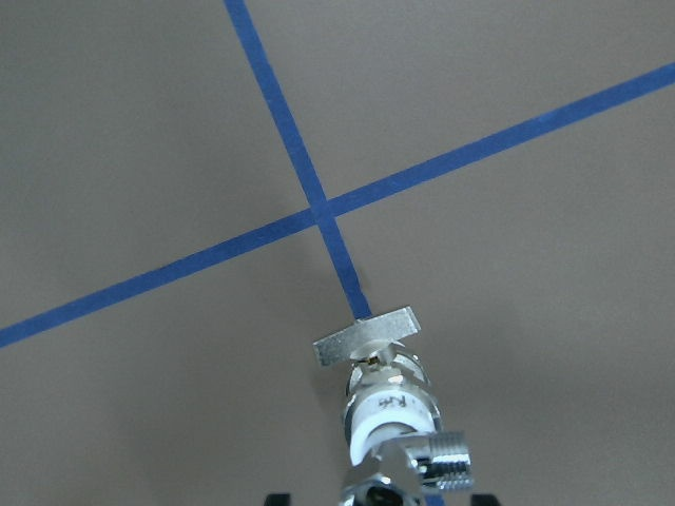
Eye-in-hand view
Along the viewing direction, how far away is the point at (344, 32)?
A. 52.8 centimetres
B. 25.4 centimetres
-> B.
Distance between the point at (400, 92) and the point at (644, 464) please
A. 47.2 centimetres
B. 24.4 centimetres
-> B.
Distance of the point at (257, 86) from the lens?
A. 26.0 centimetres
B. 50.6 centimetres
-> A.
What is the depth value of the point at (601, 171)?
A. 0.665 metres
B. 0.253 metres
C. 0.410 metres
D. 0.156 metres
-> B.
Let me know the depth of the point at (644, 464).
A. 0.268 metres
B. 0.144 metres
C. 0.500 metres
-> A.
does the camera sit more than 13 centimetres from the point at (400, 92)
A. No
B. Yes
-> B.
